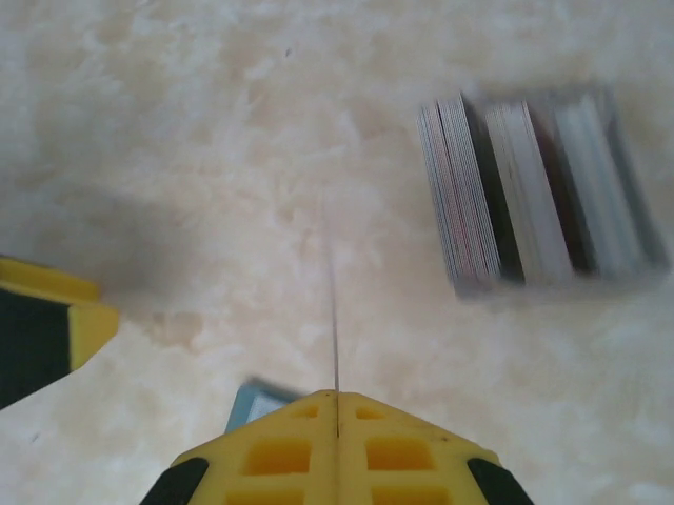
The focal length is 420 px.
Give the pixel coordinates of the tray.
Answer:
[642,253]

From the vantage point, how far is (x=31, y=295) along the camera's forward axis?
197 mm

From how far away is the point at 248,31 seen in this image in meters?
0.330

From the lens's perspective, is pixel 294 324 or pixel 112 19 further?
pixel 112 19

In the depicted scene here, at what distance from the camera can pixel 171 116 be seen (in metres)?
0.327

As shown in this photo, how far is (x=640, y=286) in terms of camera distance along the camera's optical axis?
233 mm

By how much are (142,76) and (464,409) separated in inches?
13.85

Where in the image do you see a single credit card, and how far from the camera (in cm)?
[336,356], 25.9 cm

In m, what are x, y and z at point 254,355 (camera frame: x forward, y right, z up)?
(0.269, -0.054, -0.064)

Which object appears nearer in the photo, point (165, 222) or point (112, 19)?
point (165, 222)

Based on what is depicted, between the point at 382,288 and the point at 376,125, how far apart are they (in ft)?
0.376

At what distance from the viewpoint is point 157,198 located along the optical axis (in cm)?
31.2

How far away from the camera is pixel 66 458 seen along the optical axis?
0.917 ft

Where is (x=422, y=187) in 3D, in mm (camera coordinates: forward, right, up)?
(271, 56, 45)

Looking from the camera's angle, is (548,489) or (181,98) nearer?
(548,489)

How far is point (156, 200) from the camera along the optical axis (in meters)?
0.312

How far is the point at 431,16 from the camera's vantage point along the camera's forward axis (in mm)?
299

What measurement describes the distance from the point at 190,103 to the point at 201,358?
197mm

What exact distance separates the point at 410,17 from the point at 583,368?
0.264m

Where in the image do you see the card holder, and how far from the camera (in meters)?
[253,403], 0.251 meters
